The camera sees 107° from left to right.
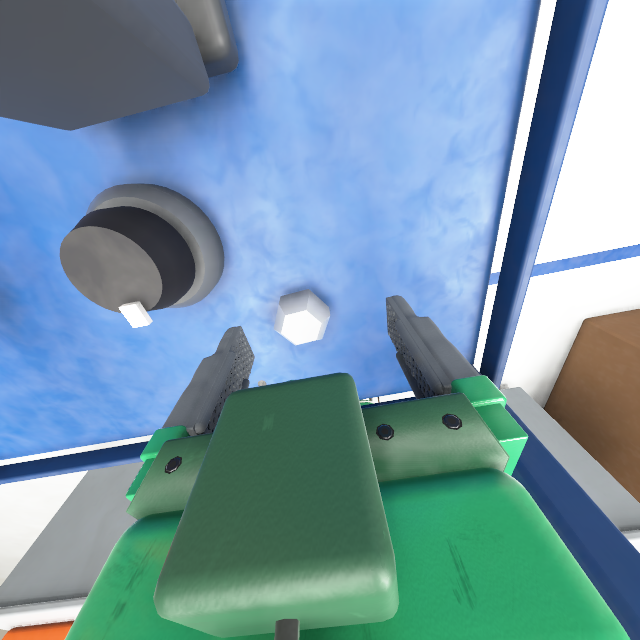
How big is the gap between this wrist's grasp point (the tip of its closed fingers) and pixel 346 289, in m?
0.156

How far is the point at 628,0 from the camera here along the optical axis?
2.508 ft

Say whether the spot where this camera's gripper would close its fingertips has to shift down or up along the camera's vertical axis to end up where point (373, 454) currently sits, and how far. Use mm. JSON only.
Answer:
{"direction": "down", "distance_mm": 28}

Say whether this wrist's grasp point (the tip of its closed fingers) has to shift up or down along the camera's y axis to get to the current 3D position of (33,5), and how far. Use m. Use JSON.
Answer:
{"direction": "up", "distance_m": 0.110}

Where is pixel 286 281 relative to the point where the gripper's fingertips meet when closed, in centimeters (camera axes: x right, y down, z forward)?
(-3.9, -5.4, 13.6)

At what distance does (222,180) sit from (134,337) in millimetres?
248

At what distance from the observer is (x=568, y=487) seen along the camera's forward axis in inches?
9.03

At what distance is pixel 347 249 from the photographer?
27.7 centimetres

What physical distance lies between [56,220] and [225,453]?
1.173 ft

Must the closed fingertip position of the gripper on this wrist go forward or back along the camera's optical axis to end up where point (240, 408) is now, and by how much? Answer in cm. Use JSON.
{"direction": "back", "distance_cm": 10.6}

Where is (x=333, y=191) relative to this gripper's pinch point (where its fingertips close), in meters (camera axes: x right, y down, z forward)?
(0.017, -0.141, 0.087)

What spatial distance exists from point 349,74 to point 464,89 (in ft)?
0.341

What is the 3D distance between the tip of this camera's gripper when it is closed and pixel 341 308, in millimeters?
164

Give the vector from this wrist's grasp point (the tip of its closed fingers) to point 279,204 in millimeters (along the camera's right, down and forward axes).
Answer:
(-41, -129, 91)

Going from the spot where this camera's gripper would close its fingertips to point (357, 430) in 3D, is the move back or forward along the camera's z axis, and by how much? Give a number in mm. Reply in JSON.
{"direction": "back", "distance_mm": 116}

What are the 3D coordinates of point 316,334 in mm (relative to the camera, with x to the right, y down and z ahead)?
(-4, 18, 294)

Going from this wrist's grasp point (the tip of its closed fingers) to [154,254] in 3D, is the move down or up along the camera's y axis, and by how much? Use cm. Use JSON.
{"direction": "up", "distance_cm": 6.0}

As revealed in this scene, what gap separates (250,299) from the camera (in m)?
0.305

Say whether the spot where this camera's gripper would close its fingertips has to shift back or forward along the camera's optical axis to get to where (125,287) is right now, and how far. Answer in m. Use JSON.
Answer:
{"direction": "forward", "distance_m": 0.044}

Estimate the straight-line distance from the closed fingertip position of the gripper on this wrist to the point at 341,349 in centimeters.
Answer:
20.2
